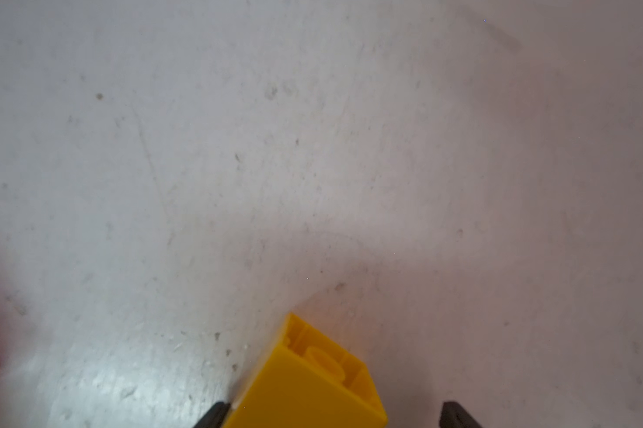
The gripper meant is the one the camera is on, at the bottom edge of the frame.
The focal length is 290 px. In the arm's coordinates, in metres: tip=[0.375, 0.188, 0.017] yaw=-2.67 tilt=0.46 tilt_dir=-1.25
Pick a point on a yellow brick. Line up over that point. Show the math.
Yellow brick: pixel (301, 412)
Going straight down, the gripper lands at: (335, 419)
Error right in the picture ~ -0.010 m
Error up in the picture ~ 0.015 m
Picture right, in the arm's axes = (cos(yaw), sin(yaw)) = (cos(-2.67), sin(-2.67)) = (-0.891, -0.454)
Picture up, in the arm's axes = (-sin(yaw), cos(yaw)) = (0.454, -0.891)
Move = error right * picture right + error up * picture up = -0.010 * (-0.891, -0.454) + 0.015 * (0.454, -0.891) = (0.016, -0.009) m
Target = tip + move = (0.375, 0.188) + (0.016, -0.009) = (0.391, 0.179) m
Length of the move = sqrt(0.016**2 + (-0.009)**2) = 0.018 m
Already lined up (within 0.02 m)? 0.018 < 0.02, so yes
